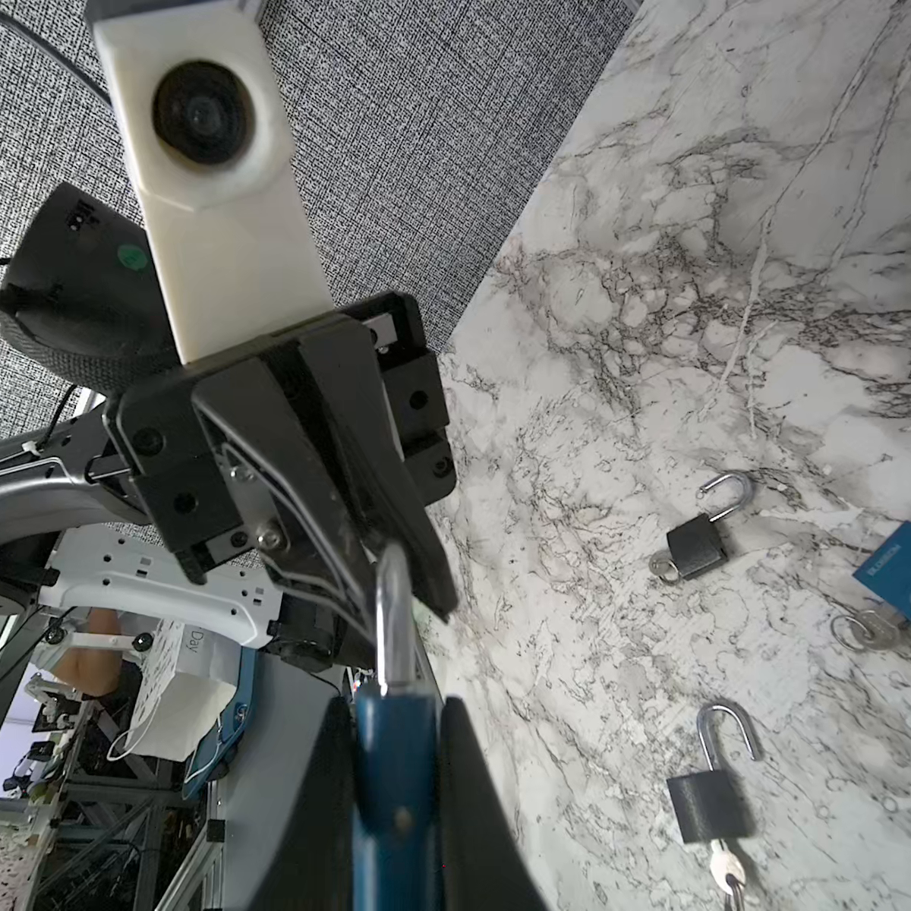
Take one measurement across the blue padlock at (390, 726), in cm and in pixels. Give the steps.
Physical span ≈ 1.2 cm
Edges: (357, 726), (439, 726)
Span in pixels = 439 − 357 = 82 px
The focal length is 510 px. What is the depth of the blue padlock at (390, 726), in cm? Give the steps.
Depth = focal length × physical span ÷ span in pixels = 510 × 1.2 ÷ 82 = 7.5 cm
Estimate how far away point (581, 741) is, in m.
0.349
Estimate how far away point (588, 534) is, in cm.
40.5
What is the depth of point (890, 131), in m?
0.319
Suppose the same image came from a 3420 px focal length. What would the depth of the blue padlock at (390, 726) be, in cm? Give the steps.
Depth = focal length × physical span ÷ span in pixels = 3420 × 1.2 ÷ 82 = 50.0 cm
